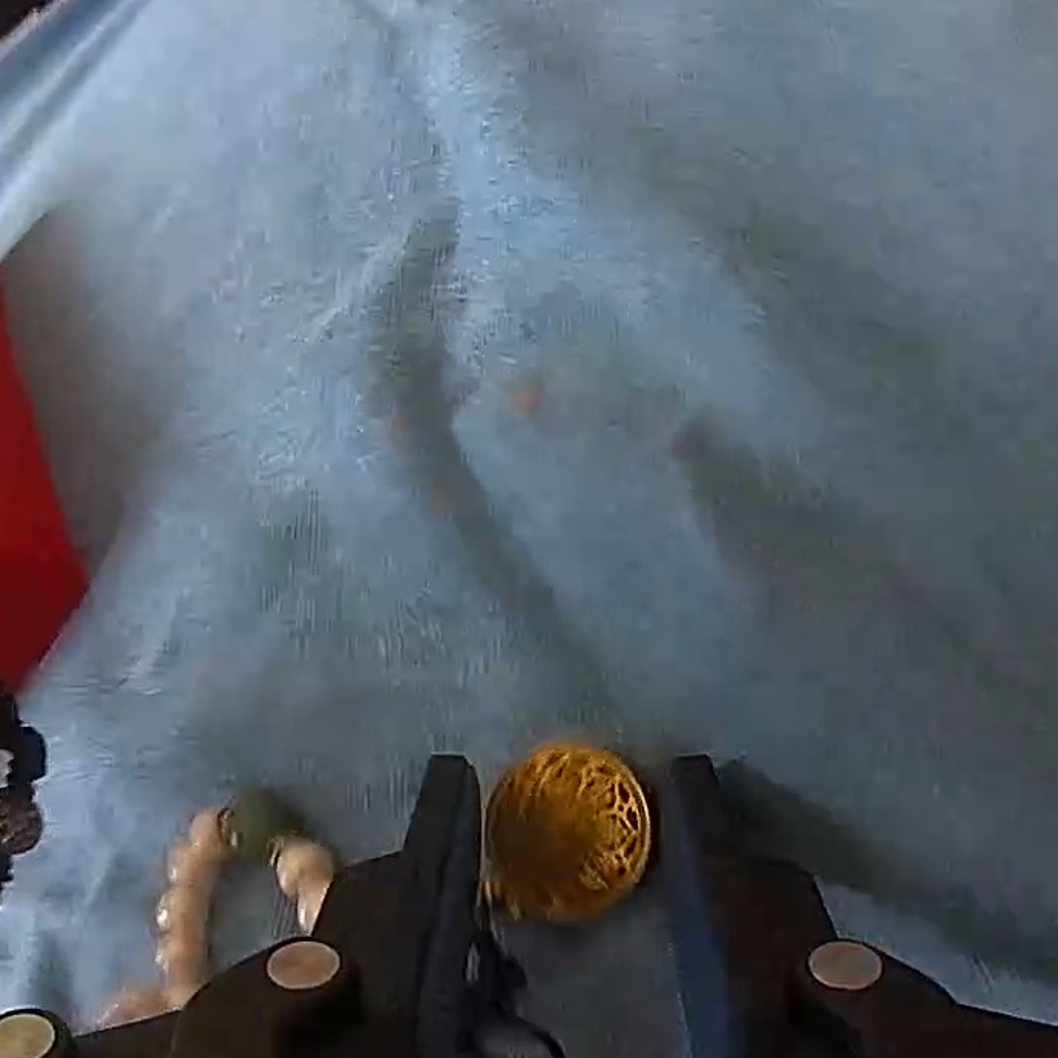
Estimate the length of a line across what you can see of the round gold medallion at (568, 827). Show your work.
Actual span ~ 2.4 cm
Edge pixels: (568, 742), (568, 919)
Span in the image = 919 - 742 = 177 px
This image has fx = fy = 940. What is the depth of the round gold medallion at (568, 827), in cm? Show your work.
Distance = focal length * actual span / span in the image = 940 * 2.4 / 177 = 12.7 cm
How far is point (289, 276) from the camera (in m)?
0.207
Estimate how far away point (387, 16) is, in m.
0.229
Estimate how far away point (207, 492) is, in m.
0.195
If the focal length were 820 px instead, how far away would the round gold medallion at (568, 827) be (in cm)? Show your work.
Distance = focal length * actual span / span in the image = 820 * 2.4 / 177 = 11.1 cm
